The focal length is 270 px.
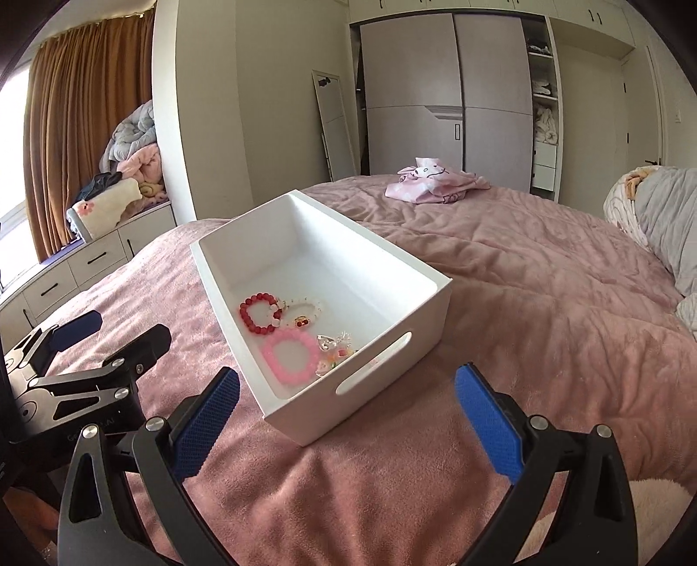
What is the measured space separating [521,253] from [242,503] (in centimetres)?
62.7

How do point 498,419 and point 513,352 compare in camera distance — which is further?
point 513,352

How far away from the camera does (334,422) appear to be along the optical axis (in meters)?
0.224

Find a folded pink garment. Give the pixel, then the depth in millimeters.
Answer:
[429, 180], 789 millimeters

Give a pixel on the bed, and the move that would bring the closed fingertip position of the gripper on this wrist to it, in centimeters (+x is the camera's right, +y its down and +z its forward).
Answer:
(545, 313), offset (25.3, -0.4, 14.8)

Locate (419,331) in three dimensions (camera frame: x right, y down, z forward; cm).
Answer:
(6.3, 3.8, 23.1)

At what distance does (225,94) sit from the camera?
102.5 cm

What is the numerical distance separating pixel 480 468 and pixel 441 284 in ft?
0.552

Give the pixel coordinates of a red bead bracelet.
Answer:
(258, 313)

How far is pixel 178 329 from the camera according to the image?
345mm

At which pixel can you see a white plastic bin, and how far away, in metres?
(227, 278), 0.394 metres

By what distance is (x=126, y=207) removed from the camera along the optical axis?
103.2cm

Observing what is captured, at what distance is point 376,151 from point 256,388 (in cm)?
256.3

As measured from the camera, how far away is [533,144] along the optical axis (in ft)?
5.070

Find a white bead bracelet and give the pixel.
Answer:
(305, 310)

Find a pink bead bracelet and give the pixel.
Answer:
(291,357)

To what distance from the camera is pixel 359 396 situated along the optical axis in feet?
0.741

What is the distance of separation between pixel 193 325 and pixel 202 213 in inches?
42.53

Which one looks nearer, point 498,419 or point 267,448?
point 498,419

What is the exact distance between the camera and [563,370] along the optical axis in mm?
215

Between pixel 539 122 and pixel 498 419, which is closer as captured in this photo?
pixel 498 419

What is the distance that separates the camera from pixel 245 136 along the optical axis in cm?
136.2

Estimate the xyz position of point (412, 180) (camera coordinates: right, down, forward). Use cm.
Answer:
(22.4, -38.4, 87.1)
